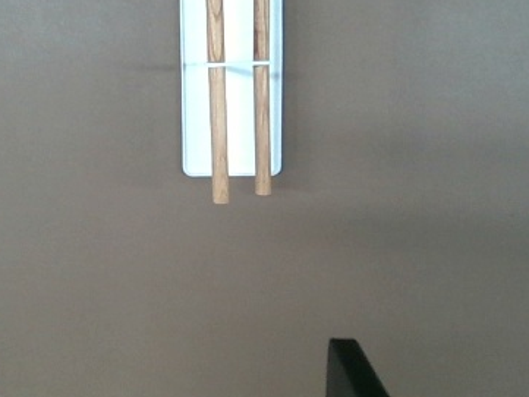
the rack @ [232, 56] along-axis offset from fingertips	0.376 metres
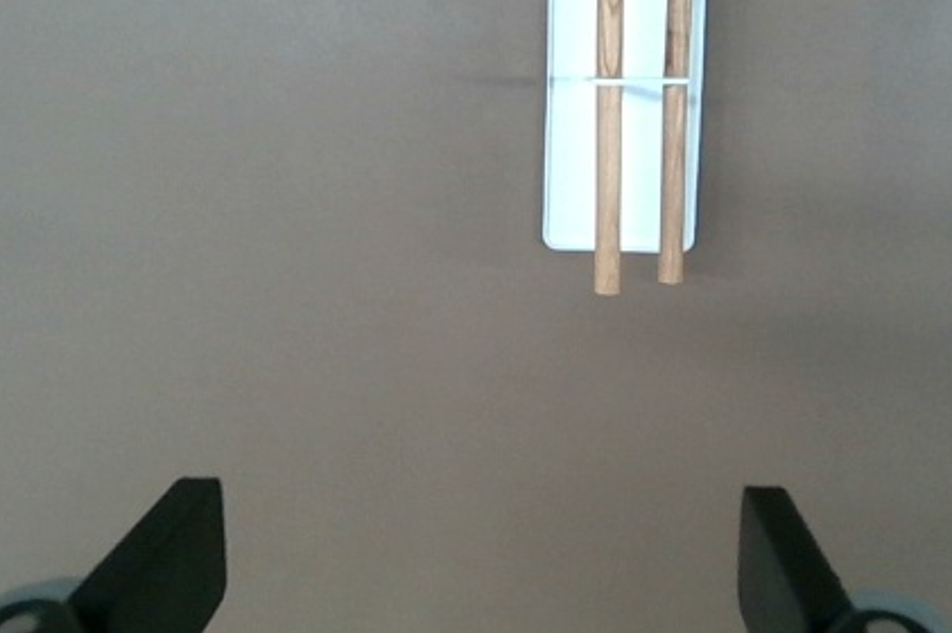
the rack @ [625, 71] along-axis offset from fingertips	0.382 metres
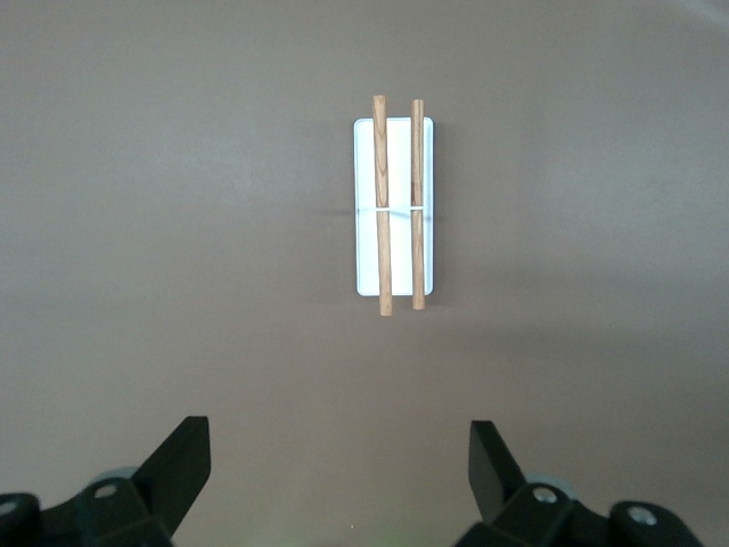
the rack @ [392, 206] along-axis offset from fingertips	0.387 metres
